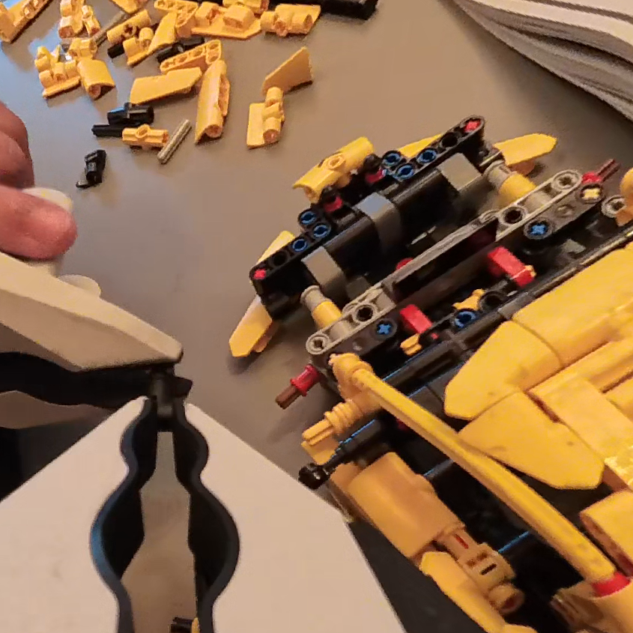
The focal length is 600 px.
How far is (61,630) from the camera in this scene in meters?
0.064

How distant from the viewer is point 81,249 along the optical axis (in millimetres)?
283

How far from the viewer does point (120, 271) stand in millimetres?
269

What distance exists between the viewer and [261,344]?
22.7 cm

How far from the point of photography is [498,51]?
28.3 cm

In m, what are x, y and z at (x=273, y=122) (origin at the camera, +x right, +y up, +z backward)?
(-0.023, 0.077, -0.284)

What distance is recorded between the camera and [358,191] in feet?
0.765

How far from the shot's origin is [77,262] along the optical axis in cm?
27.9

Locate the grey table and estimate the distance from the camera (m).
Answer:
(193, 234), 0.271 m

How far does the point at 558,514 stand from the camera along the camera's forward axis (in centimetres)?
11.4

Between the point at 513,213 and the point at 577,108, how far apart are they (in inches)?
2.79

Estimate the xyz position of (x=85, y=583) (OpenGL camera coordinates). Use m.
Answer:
(-0.031, -0.036, -0.072)
